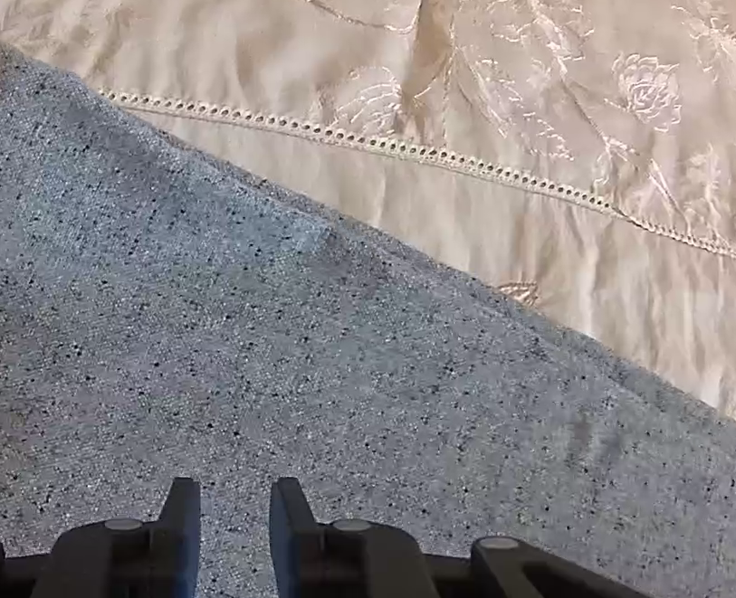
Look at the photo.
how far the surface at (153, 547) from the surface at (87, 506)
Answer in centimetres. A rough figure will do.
13 centimeters

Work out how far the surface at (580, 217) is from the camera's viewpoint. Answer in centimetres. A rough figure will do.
31 centimeters

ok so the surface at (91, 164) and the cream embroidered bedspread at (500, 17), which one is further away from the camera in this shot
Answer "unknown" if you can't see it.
The cream embroidered bedspread at (500, 17)

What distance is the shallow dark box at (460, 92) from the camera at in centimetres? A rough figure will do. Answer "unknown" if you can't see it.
unknown

